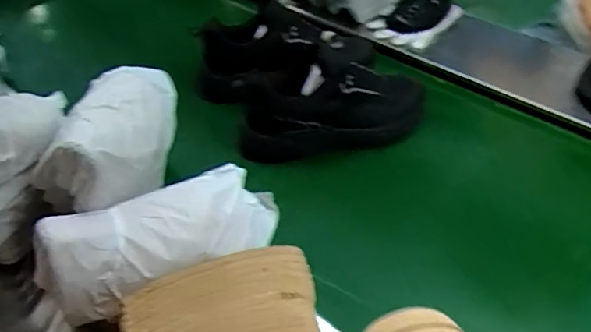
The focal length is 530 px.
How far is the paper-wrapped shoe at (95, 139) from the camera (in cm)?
58.5
